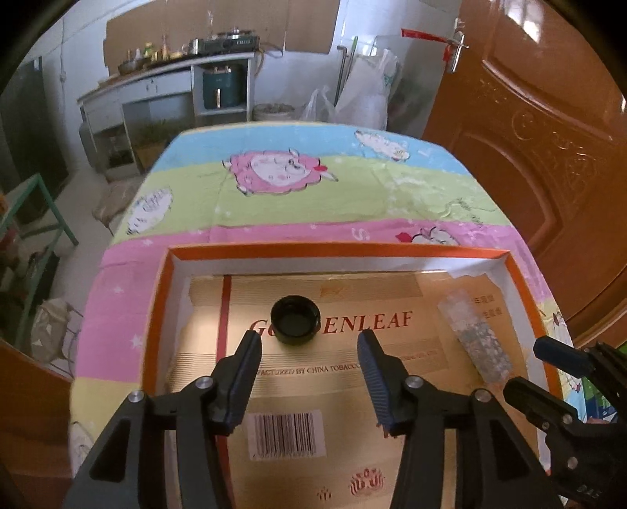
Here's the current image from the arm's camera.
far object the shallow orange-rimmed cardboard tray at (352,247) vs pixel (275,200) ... pixel (275,200)
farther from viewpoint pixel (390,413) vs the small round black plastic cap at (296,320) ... the small round black plastic cap at (296,320)
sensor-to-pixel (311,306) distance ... 14.9 centimetres
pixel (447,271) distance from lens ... 19.2 centimetres
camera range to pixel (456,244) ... 22.4 centimetres
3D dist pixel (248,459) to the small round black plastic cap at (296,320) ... 9.1 centimetres
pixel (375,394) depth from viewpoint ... 8.6 centimetres
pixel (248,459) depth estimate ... 9.8 centimetres
